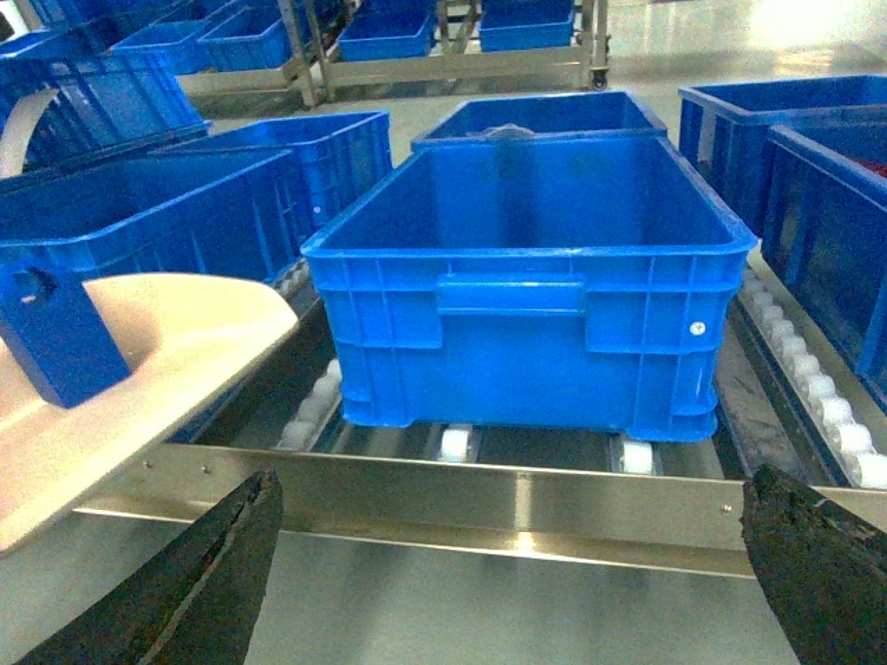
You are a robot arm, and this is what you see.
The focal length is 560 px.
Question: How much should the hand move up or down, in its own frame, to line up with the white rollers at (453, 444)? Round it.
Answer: Down 24 cm

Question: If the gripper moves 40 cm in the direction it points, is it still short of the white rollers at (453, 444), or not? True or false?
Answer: False

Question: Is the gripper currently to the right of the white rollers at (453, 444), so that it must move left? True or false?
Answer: True

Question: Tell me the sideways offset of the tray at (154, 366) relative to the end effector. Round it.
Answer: Left 21 cm

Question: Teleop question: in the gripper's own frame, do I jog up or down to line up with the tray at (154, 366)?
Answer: Down

